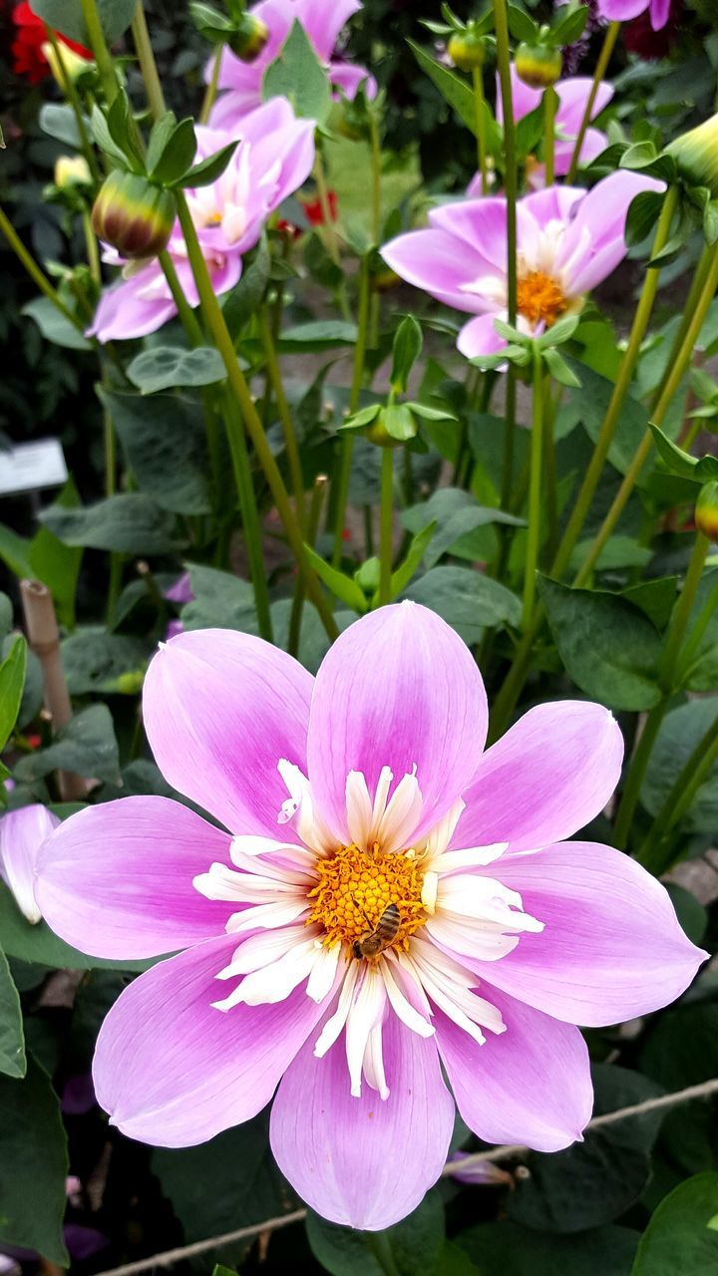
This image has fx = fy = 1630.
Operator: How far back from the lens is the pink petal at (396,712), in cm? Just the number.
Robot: 27.0
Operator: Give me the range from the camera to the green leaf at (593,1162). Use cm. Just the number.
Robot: 36.1
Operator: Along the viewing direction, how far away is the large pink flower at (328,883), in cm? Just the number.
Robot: 27.8
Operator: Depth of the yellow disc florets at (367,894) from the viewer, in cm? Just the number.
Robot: 27.5
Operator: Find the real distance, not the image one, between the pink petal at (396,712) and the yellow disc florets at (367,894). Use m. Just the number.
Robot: 0.032
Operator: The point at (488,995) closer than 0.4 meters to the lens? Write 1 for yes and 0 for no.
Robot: 1
